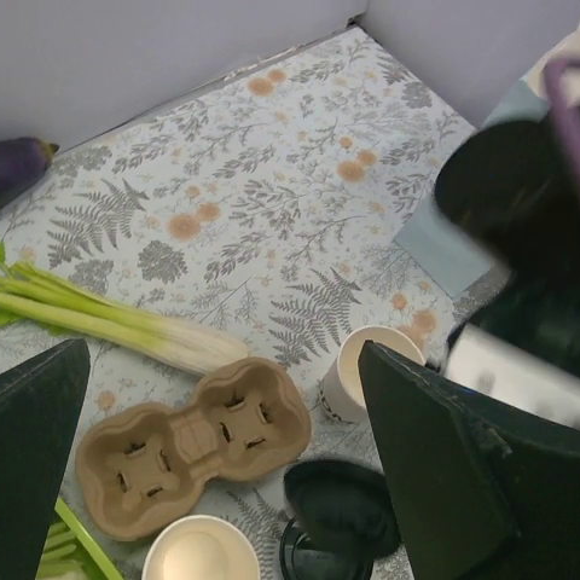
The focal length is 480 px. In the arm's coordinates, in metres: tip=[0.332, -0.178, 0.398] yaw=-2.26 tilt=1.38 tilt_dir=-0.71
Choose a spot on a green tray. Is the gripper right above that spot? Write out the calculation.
Green tray: pixel (94, 556)
Spot straight below the gripper: (181, 482)
Offset right in the image: about -0.068 m
Offset up in the image: about -0.061 m
Image right, in the arm's axes = (cos(yaw), sin(yaw)) = (cos(-2.26), sin(-2.26)) = (-0.636, -0.772)
Image up, in the arm's axes = (-sin(yaw), cos(yaw)) = (0.772, -0.636)
Move = offset right * image right + offset up * image up = -0.068 * (-0.636, -0.772) + (-0.061) * (0.772, -0.636) = (-0.004, 0.091) m
New position = tip + move = (0.332, -0.178) + (-0.004, 0.091) = (0.328, -0.087) m
Distance to move = sqrt((-0.004)^2 + 0.091^2) = 0.091 m
Lined up (within 0.02 m)? 0.091 >= 0.02, so no
